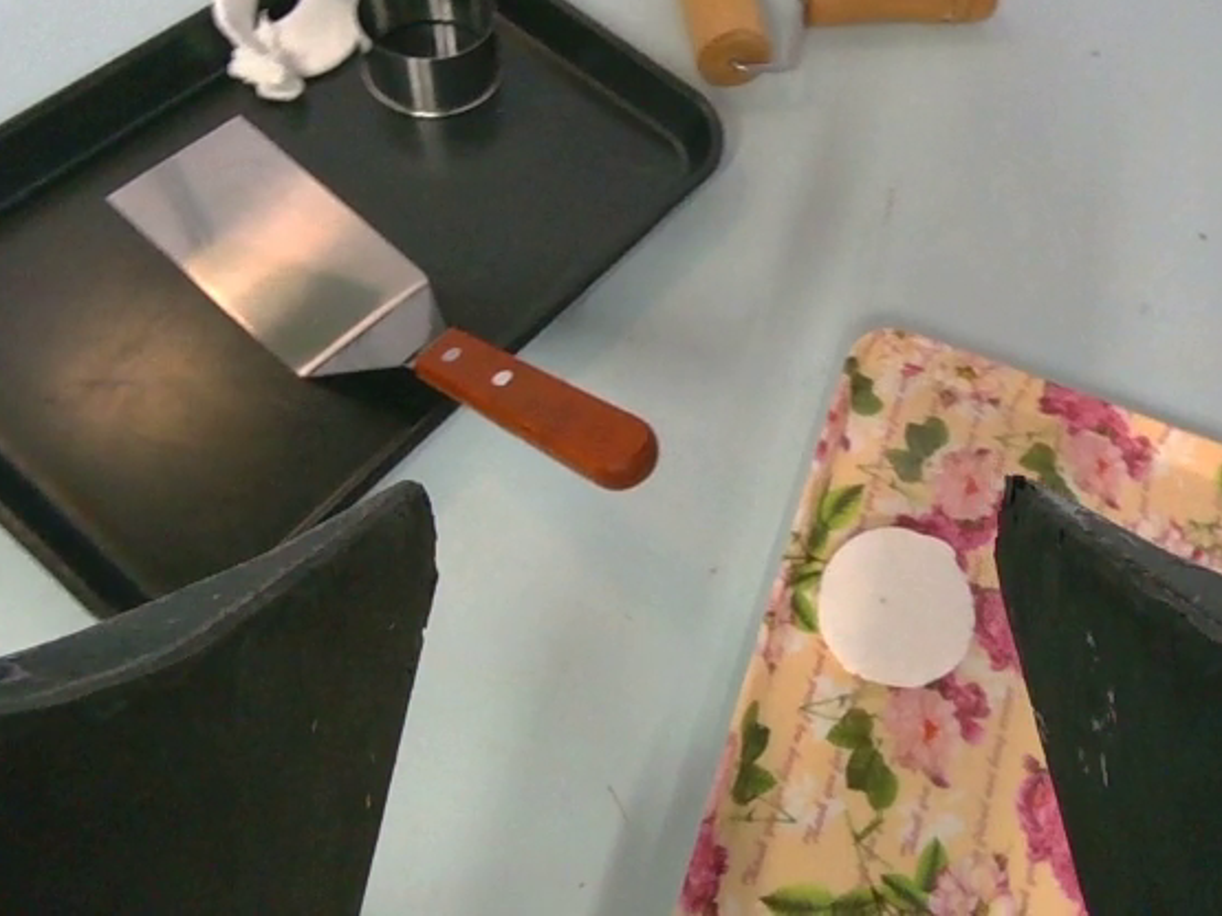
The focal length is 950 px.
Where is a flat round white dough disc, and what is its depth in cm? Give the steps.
Location: (897, 606)
Endpoints: (897, 527), (897, 688)
Size in the image = 688 − 527 = 161 px
Physical size ≈ 6.5 cm
Distance from the camera = focal length × physical size / size in the image = 950 × 6.5 / 161 = 38.4 cm
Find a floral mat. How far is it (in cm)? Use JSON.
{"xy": [1154, 487], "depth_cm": 43.0}
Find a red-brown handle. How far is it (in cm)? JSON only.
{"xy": [540, 412], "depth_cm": 32.4}
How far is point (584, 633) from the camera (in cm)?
37.2
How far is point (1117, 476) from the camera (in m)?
0.43
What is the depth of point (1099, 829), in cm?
11.0
